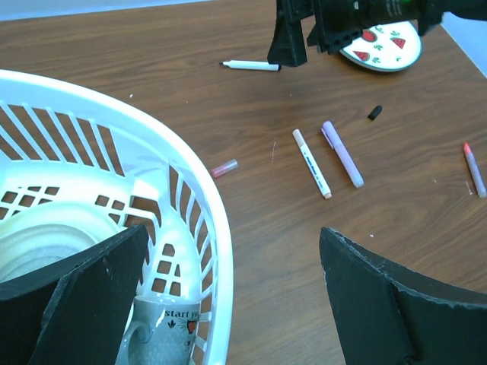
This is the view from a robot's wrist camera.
If the column index for the pink cap at (225, 167) were accidentally copied from the lilac pen at (342, 153), would it be too large or too small, with columns numbered left to right?
[1] too small
[2] too large
Answer: [2] too large
Which side of the pink cap at (225, 167), left or right from the camera's view, is nearer to the lilac pen at (342, 153) for a hand to reach in?
[1] left
[2] right
Answer: [2] right
